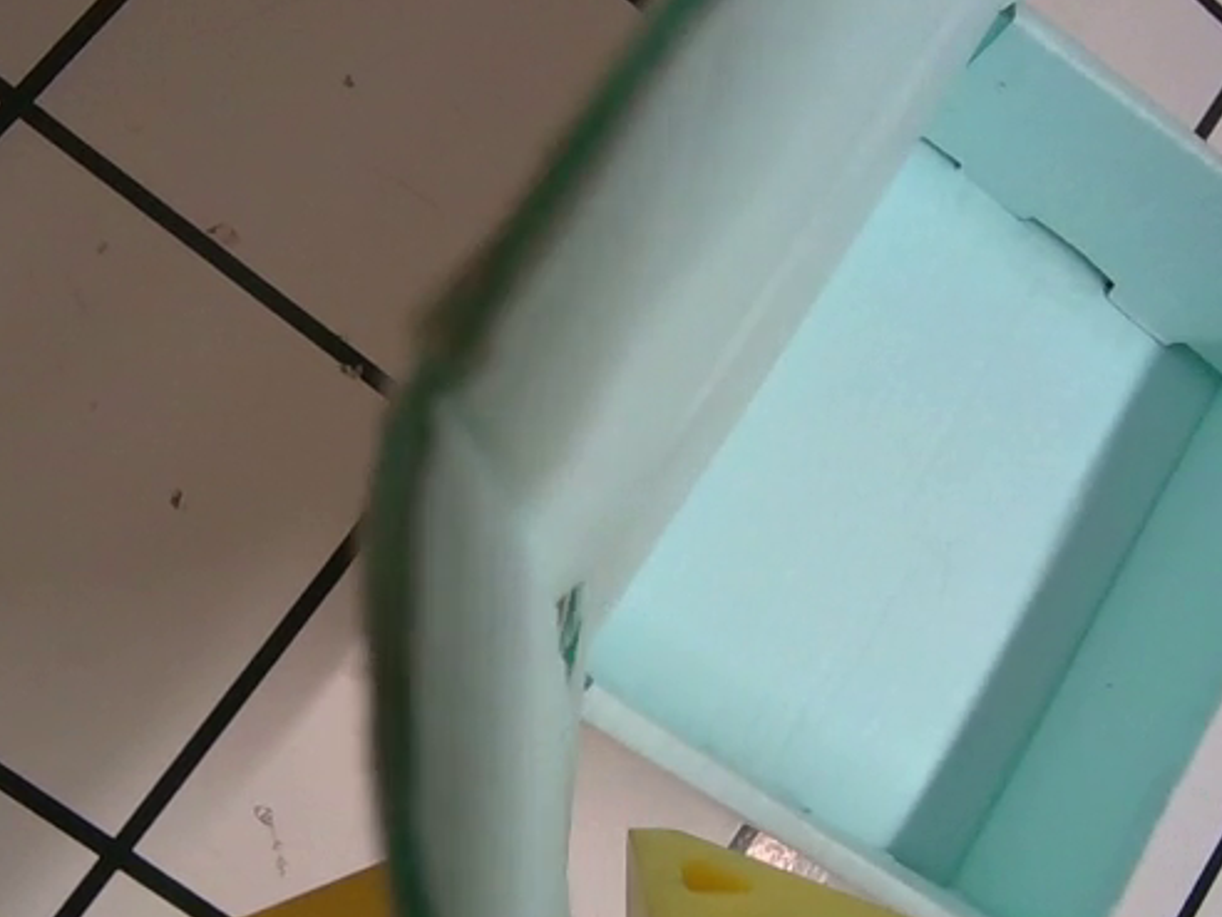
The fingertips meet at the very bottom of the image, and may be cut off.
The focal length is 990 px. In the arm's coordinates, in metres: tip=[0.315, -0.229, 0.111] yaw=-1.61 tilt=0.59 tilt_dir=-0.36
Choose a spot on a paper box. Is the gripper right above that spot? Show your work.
Paper box: at (942, 488)
Where the gripper would land: (465, 741)
Gap right in the picture ≈ 0.104 m
Gap up in the picture ≈ 0.053 m
Picture right, in the arm's axes = (cos(yaw), sin(yaw)) = (cos(-1.61), sin(-1.61)) = (-0.039, -0.999)
Picture up, in the arm's axes = (-sin(yaw), cos(yaw)) = (0.999, -0.039)
Move = gap right * picture right + gap up * picture up = 0.104 * (-0.039, -0.999) + 0.053 * (0.999, -0.039) = (0.049, -0.106) m
Goal = tip + move = (0.315, -0.229) + (0.049, -0.106) = (0.364, -0.335) m
Length of the move = sqrt(0.049^2 + (-0.106)^2) = 0.117 m
Lined up (within 0.02 m)? 0.117 >= 0.02, so no
